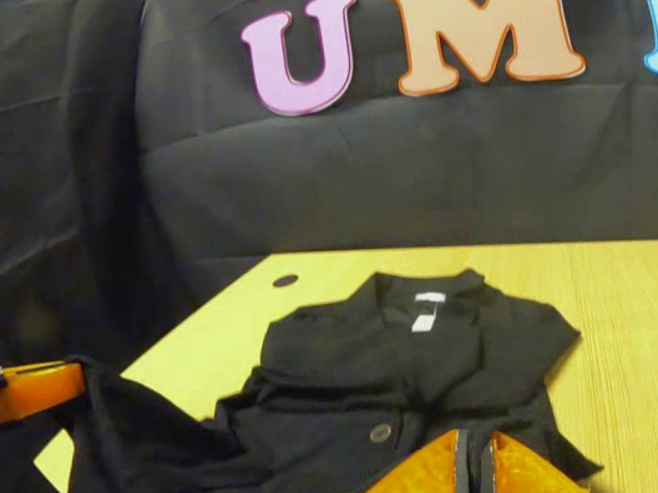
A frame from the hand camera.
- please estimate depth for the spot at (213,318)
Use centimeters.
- It's about 75.6 cm away.
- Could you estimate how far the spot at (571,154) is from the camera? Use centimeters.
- About 64.9 cm.
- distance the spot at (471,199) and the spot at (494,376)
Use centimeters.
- I'd say 49.2 cm.
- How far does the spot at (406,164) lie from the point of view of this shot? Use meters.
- 0.814 m from the camera.
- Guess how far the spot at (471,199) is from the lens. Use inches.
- Estimated at 30.6 in.
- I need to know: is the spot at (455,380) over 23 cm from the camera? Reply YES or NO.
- YES.
